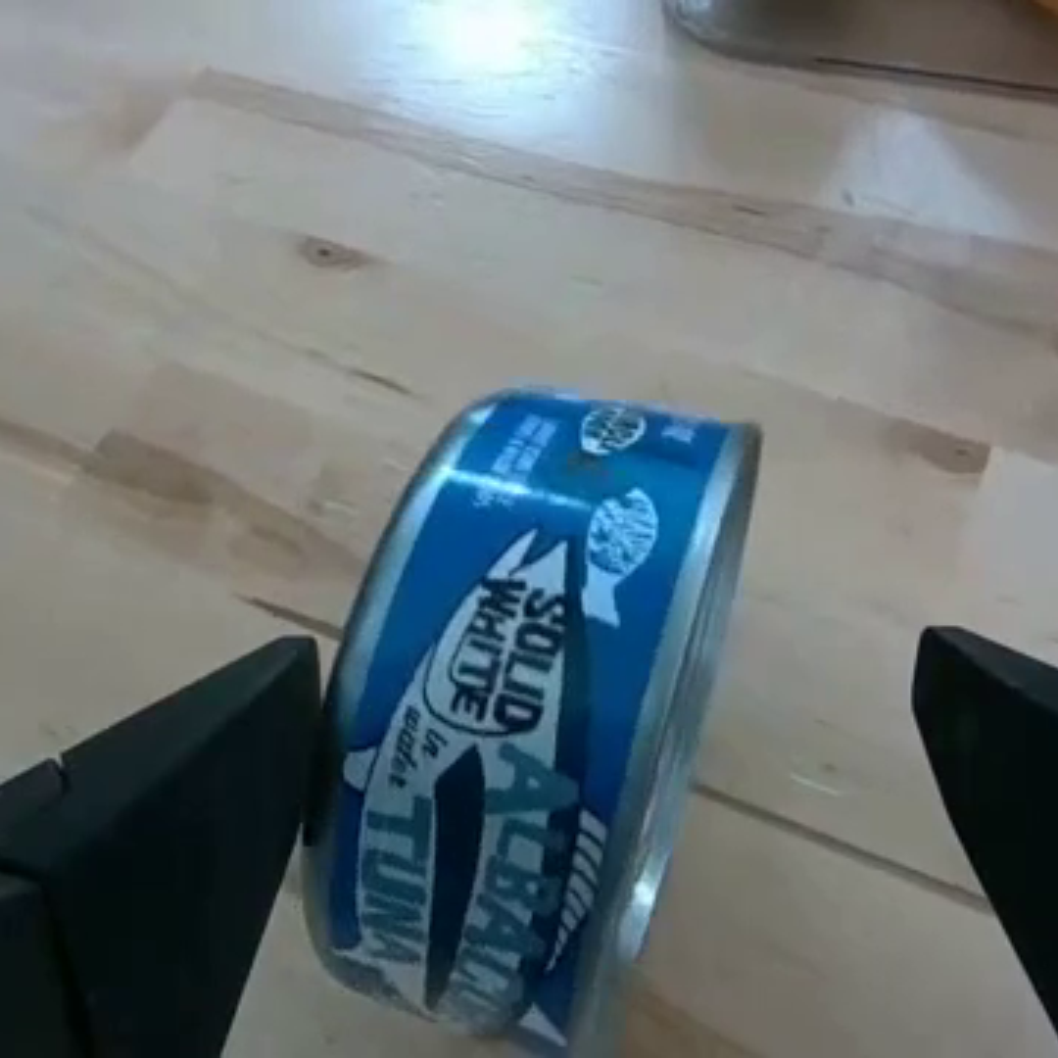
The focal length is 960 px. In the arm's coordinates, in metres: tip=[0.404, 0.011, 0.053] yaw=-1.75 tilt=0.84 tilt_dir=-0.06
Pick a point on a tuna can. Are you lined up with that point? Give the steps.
Tuna can: at (530, 733)
Where the gripper would land if lowered straight down: (643, 682)
Error right in the image ≈ -0.010 m
Error up in the image ≈ -0.010 m
Image right, in the arm's axes = (cos(yaw), sin(yaw)) = (cos(-1.75), sin(-1.75)) = (-0.178, -0.984)
Image up, in the arm's axes = (-sin(yaw), cos(yaw)) = (0.984, -0.178)
Move = error right × image right + error up × image up = -0.010 × (-0.178, -0.984) + (-0.010) × (0.984, -0.178) = (-0.008, 0.012) m
Target = tip + move = (0.404, 0.011) + (-0.008, 0.012) = (0.396, 0.023) m
Distance to move = √((-0.008)² + 0.012²) = 0.014 m
Lined up (within 0.02 m)? 0.014 < 0.02, so yes
